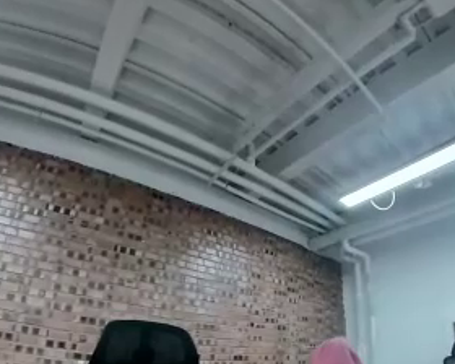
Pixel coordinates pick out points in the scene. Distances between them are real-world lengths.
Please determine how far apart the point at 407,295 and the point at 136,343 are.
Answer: approximately 3.00 m
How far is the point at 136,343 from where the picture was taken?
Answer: approximately 0.56 m
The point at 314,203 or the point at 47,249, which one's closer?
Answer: the point at 47,249
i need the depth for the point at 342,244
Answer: approximately 2.64 m
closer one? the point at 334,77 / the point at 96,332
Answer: the point at 96,332
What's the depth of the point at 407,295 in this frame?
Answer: approximately 2.31 m
